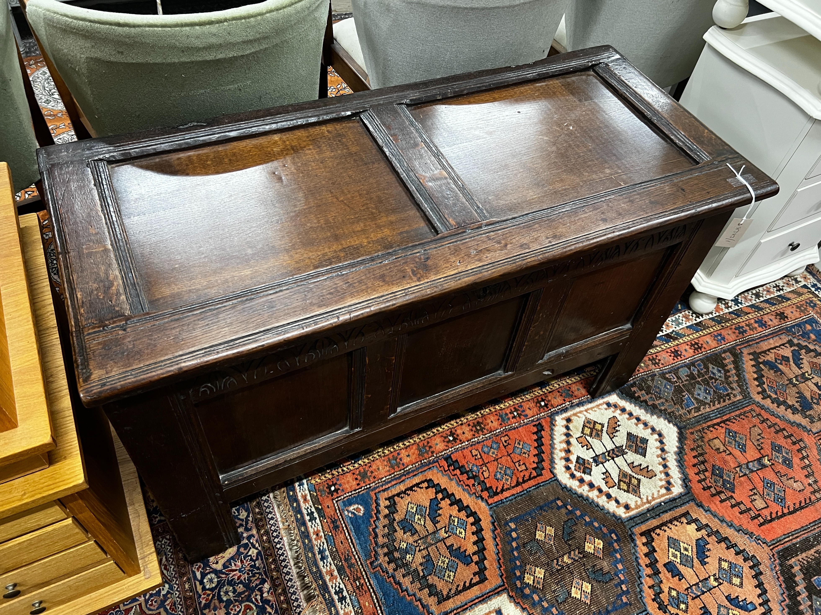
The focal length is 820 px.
Query: Of the panelled chest lid seen at 359,209 and the spot at pixel 745,492, which is a longer way from the camera?
Result: spot at pixel 745,492
Query: For this image, determine the depth of the spot at pixel 514,225. Answer in metres. Leave out the unit.
Result: 1.41
Query: In this picture, how far from the camera is the spot at pixel 182,488? Answer in metres. Leave out the unit.
Result: 1.44
Query: Straight-line distance, the panelled chest lid seen at 359,209 to the spot at pixel 514,225? Answer in metres. Leave out the unit.
Result: 0.27
